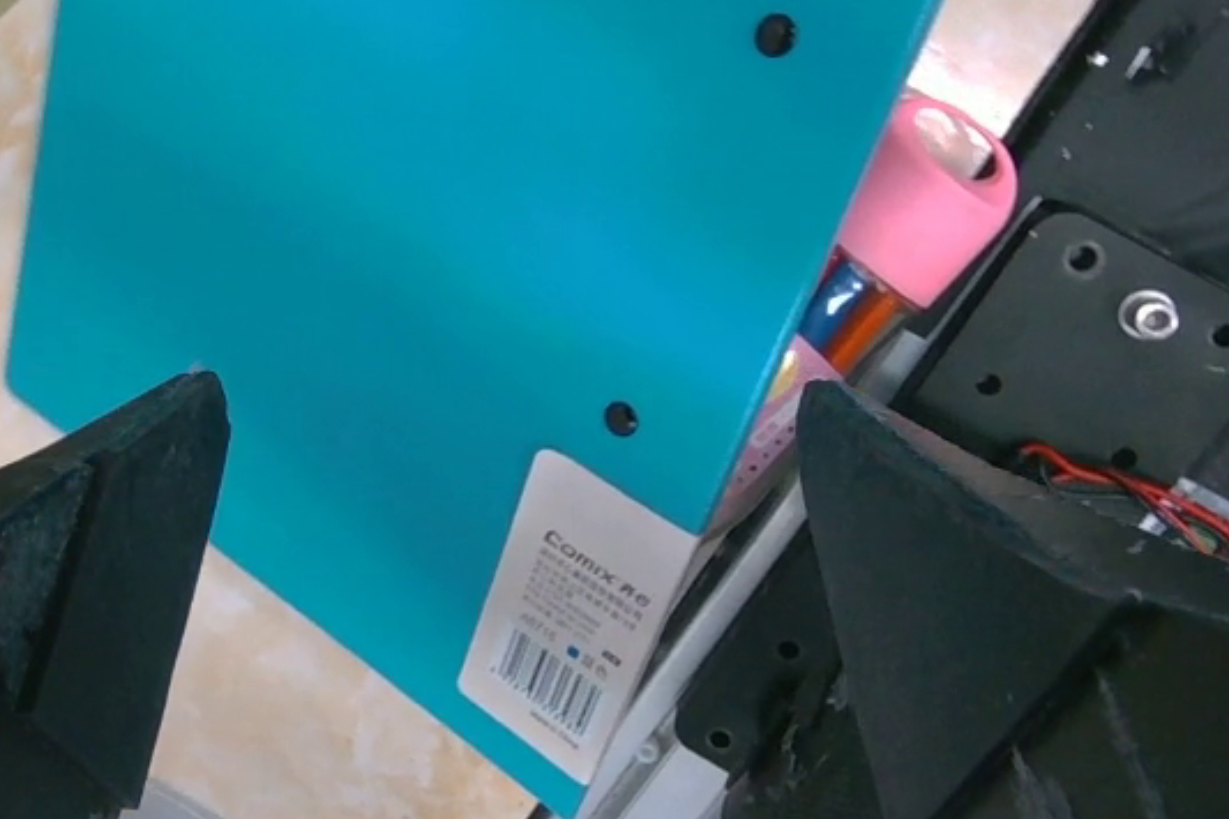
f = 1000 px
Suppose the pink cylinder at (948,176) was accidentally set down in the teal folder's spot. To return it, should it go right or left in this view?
right
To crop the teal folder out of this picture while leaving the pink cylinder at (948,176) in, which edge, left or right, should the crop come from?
left
